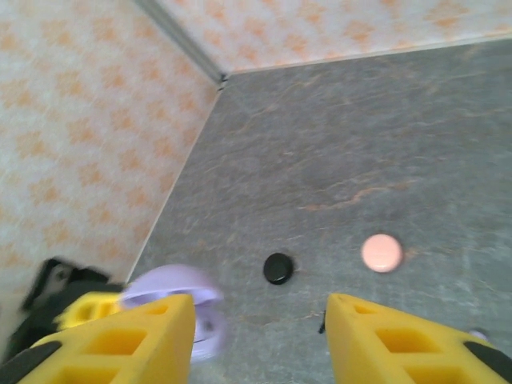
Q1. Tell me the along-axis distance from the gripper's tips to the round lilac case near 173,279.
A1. Approx. 4.3 cm.

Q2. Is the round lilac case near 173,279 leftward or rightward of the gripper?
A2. Left.

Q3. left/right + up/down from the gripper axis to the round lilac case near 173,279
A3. 4.0 cm left and 2.8 cm down.

